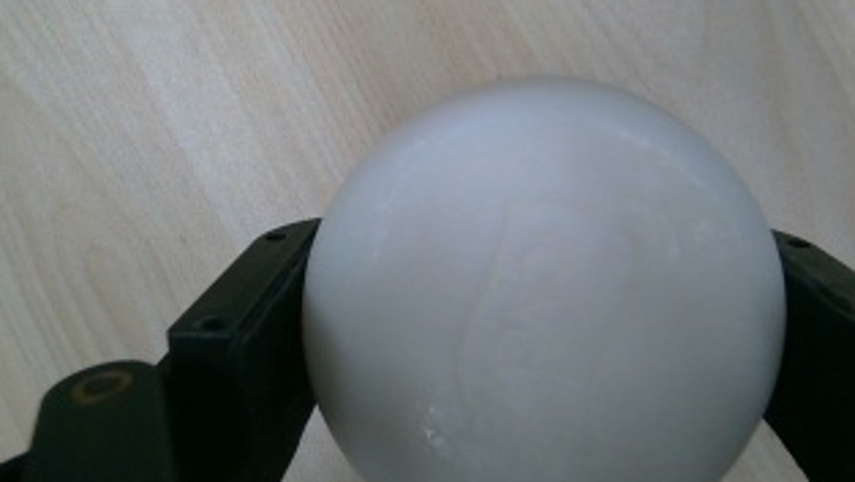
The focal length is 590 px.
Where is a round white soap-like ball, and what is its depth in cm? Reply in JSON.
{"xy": [545, 290], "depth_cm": 6.8}
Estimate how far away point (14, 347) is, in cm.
15.9
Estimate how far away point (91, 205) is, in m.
0.16
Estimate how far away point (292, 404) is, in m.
0.08
